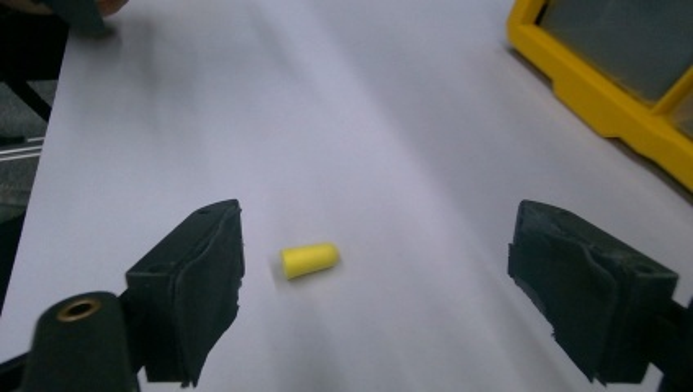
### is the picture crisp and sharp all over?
no, it's a bit soft and grainy, with some blur.

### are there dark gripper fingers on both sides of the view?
yes, on both sides

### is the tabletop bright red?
no, the tabletop is a pale white or light grey.

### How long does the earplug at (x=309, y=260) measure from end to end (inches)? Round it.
close to 1 inch

